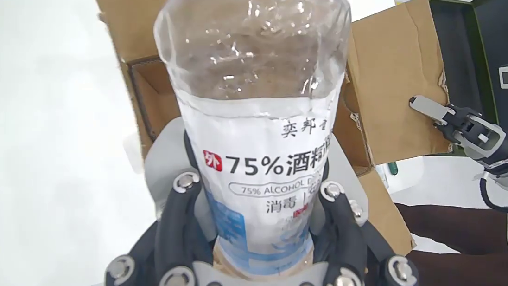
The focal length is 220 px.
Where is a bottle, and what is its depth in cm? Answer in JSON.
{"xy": [253, 31], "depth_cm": 6.2}
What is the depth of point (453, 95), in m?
1.022
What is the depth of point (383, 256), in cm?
7.5
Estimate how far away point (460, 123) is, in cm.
28.5
